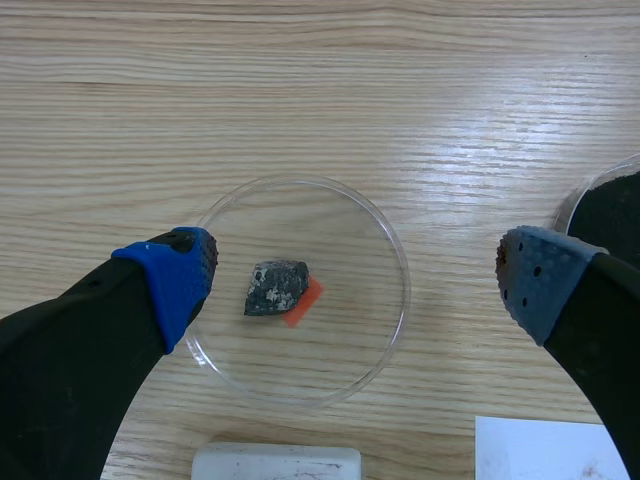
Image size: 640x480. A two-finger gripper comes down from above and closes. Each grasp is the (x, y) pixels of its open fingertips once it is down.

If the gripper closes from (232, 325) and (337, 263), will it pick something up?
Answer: Yes

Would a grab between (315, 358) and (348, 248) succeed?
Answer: No

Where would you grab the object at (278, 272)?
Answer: [[266, 344], [296, 235]]

